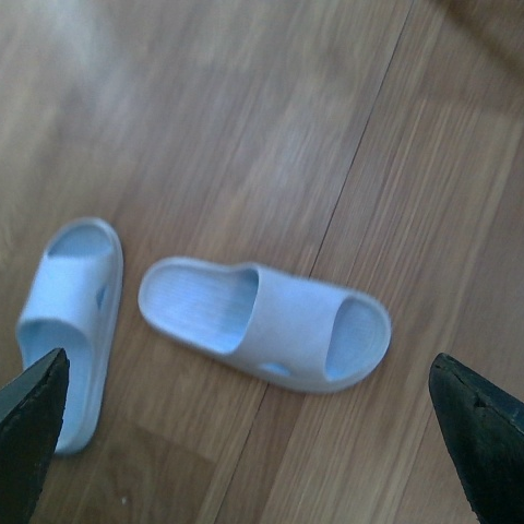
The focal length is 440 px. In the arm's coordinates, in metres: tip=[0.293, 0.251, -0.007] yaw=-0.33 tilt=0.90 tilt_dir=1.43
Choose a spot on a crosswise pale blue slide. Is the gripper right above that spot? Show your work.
Crosswise pale blue slide: pixel (262, 325)
Spot straight below the gripper: (301, 414)
Error right in the image: about -0.029 m
Error up in the image: about 0.075 m
Image right, in the arm's axes = (cos(yaw), sin(yaw)) = (cos(-0.33), sin(-0.33)) = (0.946, -0.324)
Image up, in the arm's axes = (-sin(yaw), cos(yaw)) = (0.324, 0.946)
Move = error right * image right + error up * image up = -0.029 * (0.946, -0.324) + 0.075 * (0.324, 0.946) = (-0.003, 0.080) m
New position = tip + move = (0.293, 0.251) + (-0.003, 0.080) = (0.290, 0.331) m
Distance to move = sqrt((-0.003)^2 + 0.080^2) = 0.080 m
Lined up (within 0.02 m)? 0.080 >= 0.02, so no
